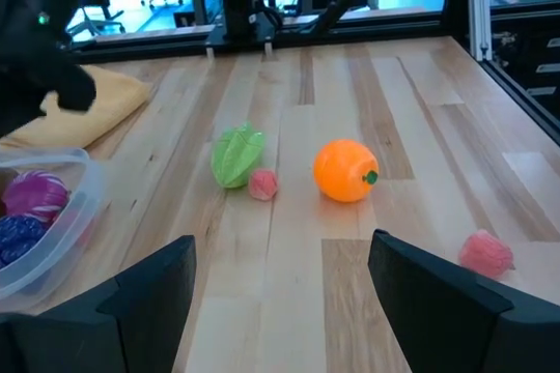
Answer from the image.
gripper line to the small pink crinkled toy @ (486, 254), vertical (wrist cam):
down: 6.4 cm
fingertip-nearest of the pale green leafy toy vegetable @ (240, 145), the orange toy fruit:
the orange toy fruit
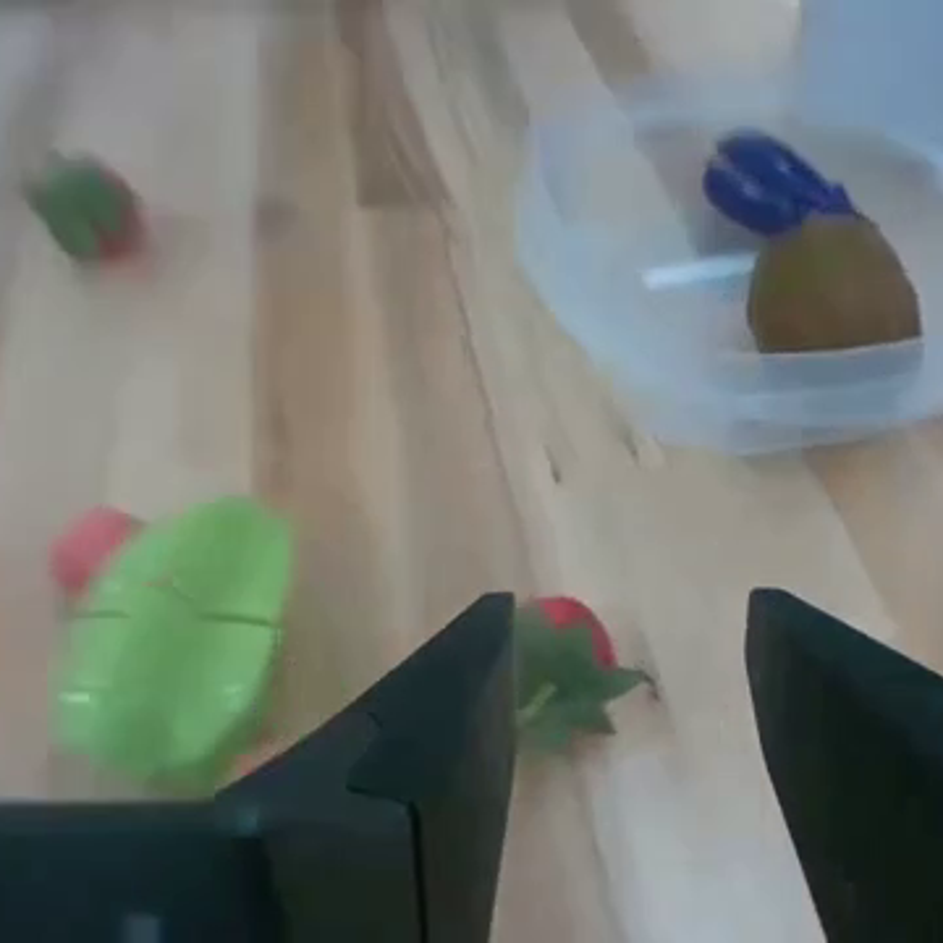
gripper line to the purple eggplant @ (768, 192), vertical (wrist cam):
up: 4.4 cm
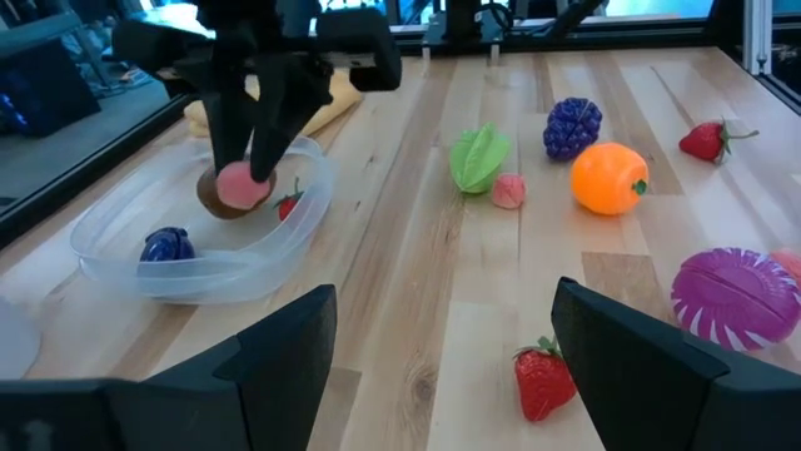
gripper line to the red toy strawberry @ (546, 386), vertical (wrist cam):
down: 8.3 cm
